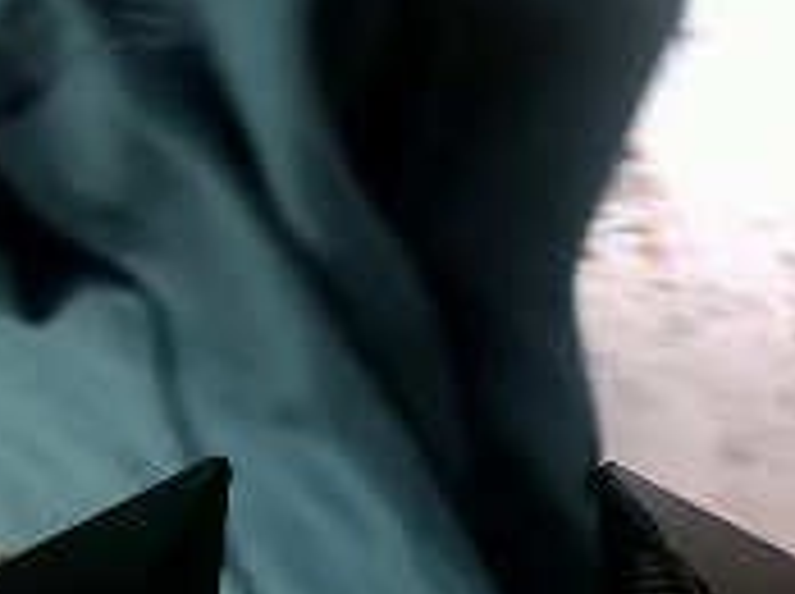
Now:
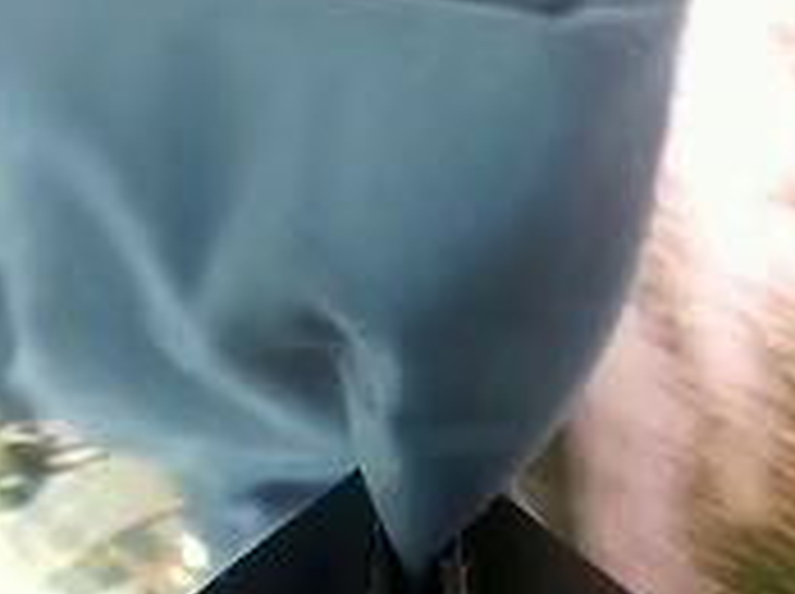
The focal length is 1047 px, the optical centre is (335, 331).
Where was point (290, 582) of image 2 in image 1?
on the gripper
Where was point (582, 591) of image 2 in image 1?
on the gripper
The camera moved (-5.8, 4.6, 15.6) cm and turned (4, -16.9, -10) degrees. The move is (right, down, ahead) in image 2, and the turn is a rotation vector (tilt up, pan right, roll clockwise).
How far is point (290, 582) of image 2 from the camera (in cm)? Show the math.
Match in image 1: it moves with the camera, so can't triangulate
Depth by eye ≈ 11.7 cm
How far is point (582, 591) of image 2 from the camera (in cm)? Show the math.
Match in image 1: it moves with the camera, so can't triangulate
Depth by eye ≈ 11.6 cm
